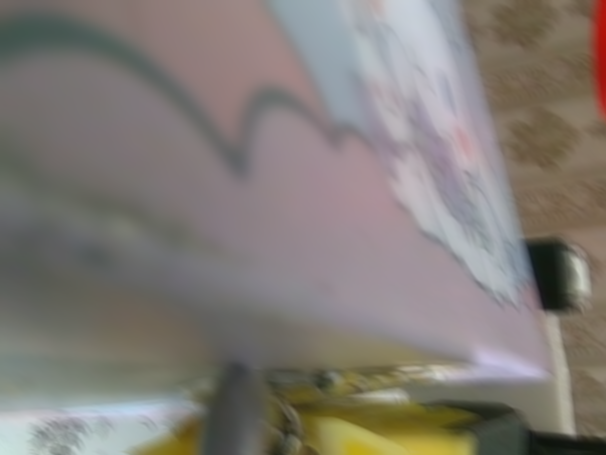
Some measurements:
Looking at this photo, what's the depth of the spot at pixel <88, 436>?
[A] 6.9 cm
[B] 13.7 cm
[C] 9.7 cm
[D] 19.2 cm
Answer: [B]
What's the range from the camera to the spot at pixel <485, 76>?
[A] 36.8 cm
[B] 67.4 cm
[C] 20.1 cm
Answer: [B]
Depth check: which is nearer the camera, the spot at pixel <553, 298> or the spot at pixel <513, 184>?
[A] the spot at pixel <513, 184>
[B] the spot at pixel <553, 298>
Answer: [B]
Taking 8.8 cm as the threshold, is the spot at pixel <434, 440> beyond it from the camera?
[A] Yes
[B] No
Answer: [A]
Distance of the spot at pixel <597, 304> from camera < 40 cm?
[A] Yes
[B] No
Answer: [B]
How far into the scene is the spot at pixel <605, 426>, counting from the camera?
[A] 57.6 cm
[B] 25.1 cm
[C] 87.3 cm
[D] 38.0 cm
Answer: [A]
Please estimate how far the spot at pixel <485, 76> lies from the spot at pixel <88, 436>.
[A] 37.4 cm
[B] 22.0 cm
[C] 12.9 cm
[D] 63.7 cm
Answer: [D]
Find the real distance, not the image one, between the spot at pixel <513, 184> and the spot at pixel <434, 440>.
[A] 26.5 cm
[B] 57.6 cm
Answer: [B]
